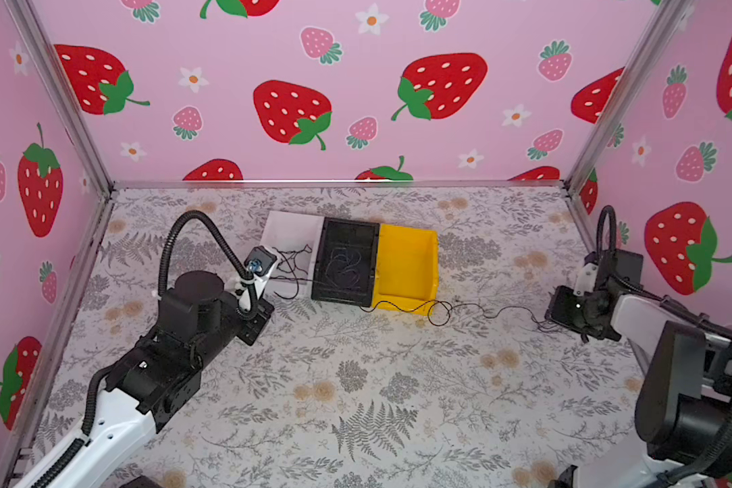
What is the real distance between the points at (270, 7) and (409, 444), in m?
0.84
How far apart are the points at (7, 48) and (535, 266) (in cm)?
113.8
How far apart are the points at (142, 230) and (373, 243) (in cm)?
53.7
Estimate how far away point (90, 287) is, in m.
1.05
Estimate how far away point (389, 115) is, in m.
1.13
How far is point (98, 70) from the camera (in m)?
1.02
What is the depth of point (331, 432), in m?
0.86
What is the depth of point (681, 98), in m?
0.92
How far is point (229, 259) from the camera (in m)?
0.61
